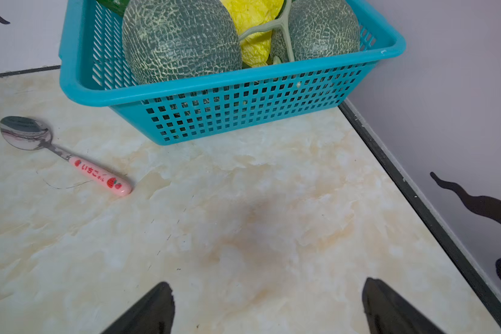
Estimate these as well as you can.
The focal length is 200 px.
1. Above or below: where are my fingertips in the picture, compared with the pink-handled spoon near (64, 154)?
below
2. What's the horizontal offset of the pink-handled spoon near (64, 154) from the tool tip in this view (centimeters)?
25 cm to the left
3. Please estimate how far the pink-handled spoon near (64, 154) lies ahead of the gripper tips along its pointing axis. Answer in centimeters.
17 cm
